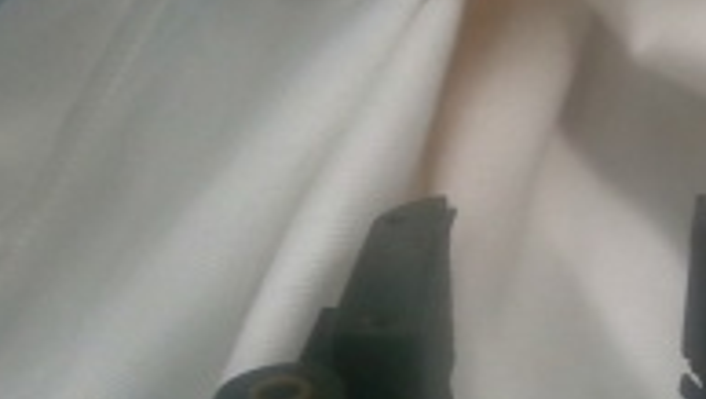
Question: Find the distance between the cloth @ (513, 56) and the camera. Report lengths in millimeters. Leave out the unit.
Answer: 137

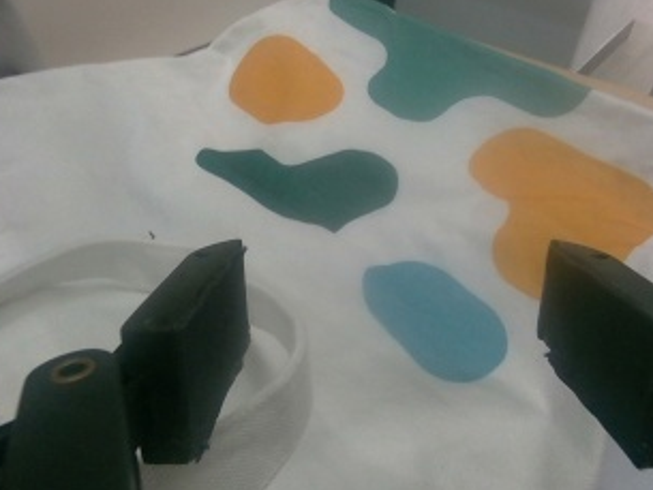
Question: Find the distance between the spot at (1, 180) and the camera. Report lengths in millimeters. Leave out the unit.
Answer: 270

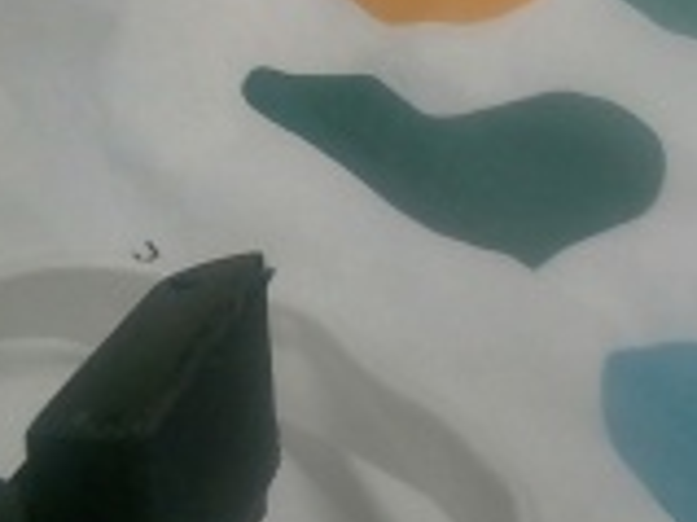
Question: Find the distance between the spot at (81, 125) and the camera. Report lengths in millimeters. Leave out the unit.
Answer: 266

